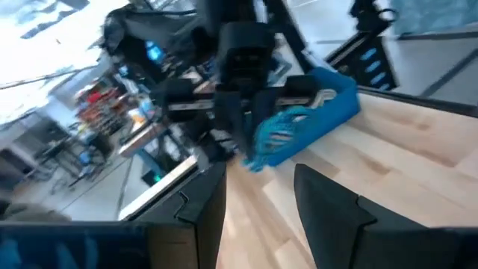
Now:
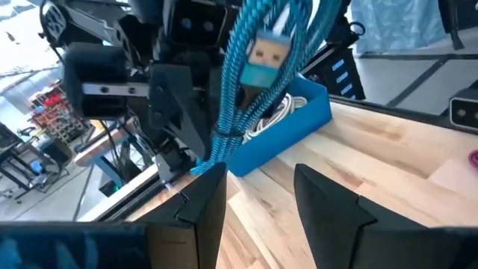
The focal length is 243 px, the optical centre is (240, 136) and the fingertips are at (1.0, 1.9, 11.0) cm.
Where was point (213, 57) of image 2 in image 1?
[259, 76]
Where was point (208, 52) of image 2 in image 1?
[254, 74]
